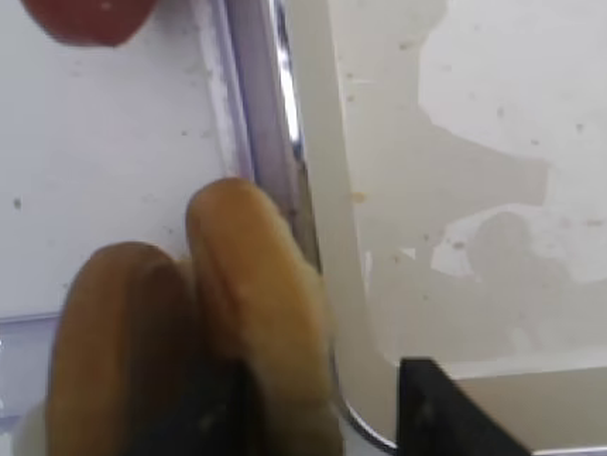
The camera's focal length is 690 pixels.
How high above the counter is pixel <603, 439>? 2.4 cm
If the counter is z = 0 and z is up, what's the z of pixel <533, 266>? 0.0 cm
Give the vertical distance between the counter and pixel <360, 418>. 2.4 cm
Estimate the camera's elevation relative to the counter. 17.4 cm
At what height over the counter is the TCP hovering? 6.8 cm
